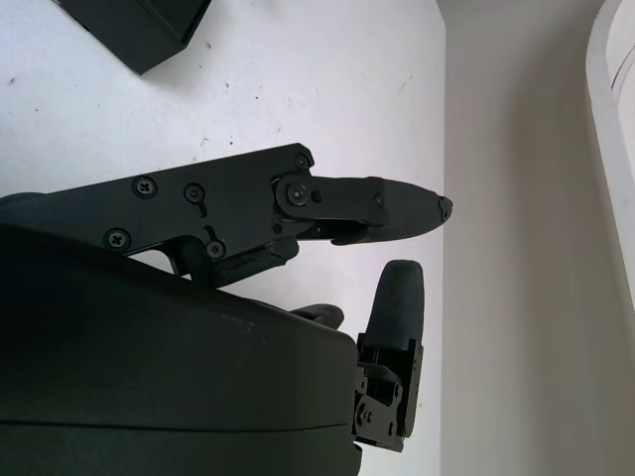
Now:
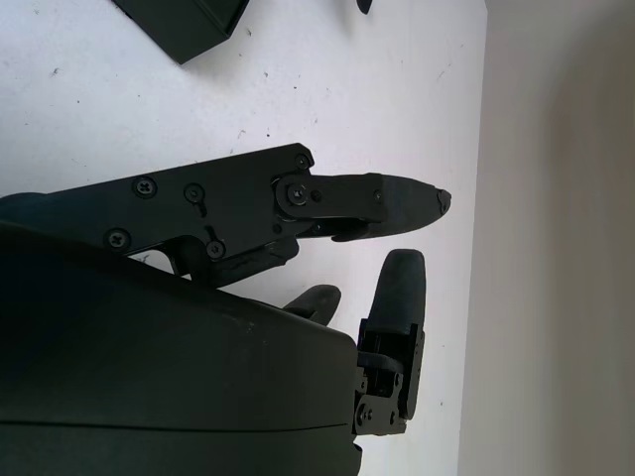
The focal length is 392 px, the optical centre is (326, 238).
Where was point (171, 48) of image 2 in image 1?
[129, 59]
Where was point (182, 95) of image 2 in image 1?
[142, 104]
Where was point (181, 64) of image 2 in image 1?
[140, 75]
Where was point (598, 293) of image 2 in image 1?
[564, 287]
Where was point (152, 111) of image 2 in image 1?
[113, 120]
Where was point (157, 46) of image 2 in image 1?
[116, 57]
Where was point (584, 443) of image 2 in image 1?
[560, 434]
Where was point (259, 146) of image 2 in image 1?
[222, 153]
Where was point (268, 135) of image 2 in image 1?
[231, 143]
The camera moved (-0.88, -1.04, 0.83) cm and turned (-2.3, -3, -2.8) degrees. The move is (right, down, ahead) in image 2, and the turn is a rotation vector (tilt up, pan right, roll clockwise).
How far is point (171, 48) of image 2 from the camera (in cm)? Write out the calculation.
In image 1: (129, 59)
Lens distortion: small
Corrected for the turn = (129, 59) rotated by (2.3, 3, 2.8) degrees = (160, 35)
Shift in y = 35 - 48 = -13 px
Pixels from centre = 35 - 238 = -203 px
Depth = (focal length · move down - pixels from centre · move ahead) / shift = (392 · (-1.04) - (-203) · 0.83) / (-13) = (-407.68 - (-168.49)) / (-13) = -239.19 / (-13) = 18.4 cm
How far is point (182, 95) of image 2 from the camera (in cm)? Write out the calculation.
In image 1: (142, 104)
Lens distortion: small
Corrected for the turn = (142, 104) rotated by (2.3, 3, 2.8) degrees = (171, 81)
Shift in y = 81 - 95 = -14 px
Pixels from centre = 81 - 238 = -157 px
Depth = (focal length · move down - pixels from centre · move ahead) / shift = (392 · (-1.04) - (-157) · 0.83) / (-14) = (-407.68 - (-130.31)) / (-14) = -277.37 / (-14) = 19.8 cm
